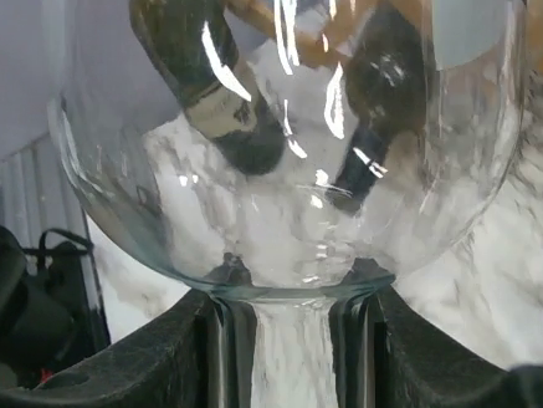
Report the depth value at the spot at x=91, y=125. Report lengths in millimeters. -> The camera is 100 millimeters from the spot at x=91, y=125.
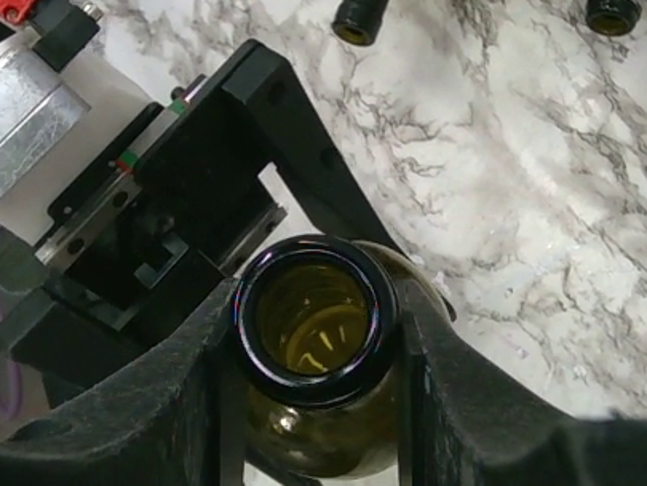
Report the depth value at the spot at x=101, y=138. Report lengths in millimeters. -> The camera is 217 millimeters from the spot at x=101, y=138.
